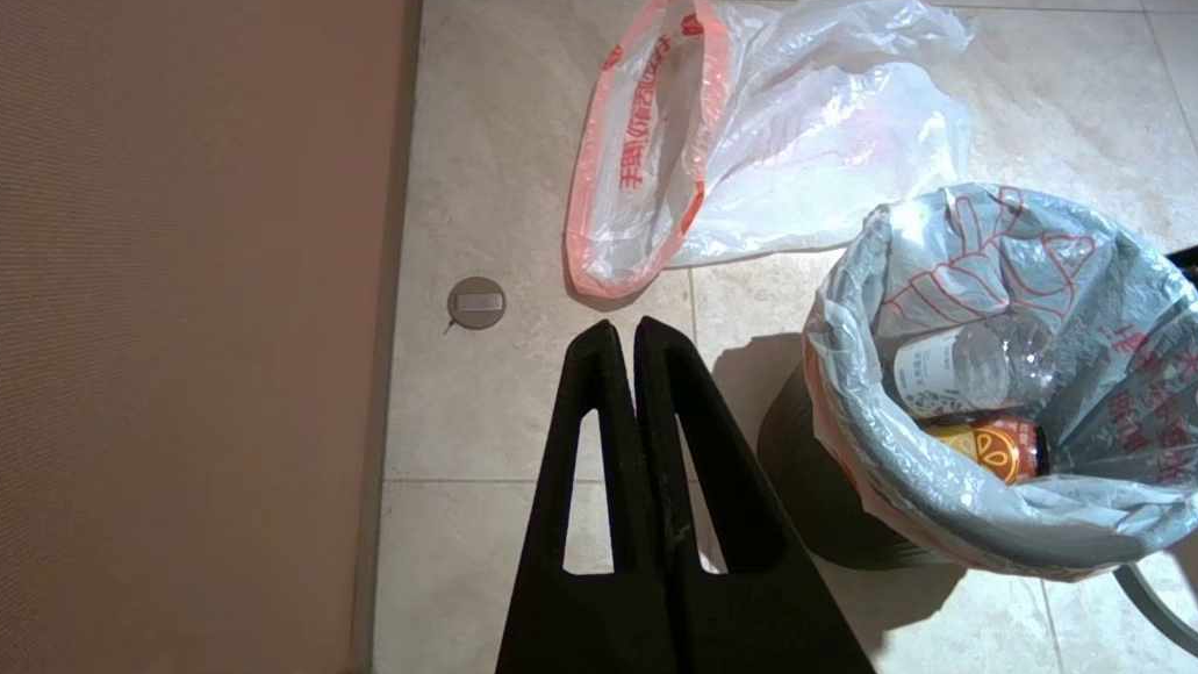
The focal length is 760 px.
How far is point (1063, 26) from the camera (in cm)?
96.7
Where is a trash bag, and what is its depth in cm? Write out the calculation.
Pixel: (773, 121)
Opposite edges: (584, 133), (964, 163)
Size in pixels = √((964 - 584)² + (163 - 133)²) = 381 px
Physical size ≈ 41.7 cm
Distance from the camera = focal length × physical size / size in pixels = 760 × 41.7 / 381 = 83.2 cm
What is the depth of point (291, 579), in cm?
47.4
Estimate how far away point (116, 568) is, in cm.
30.6
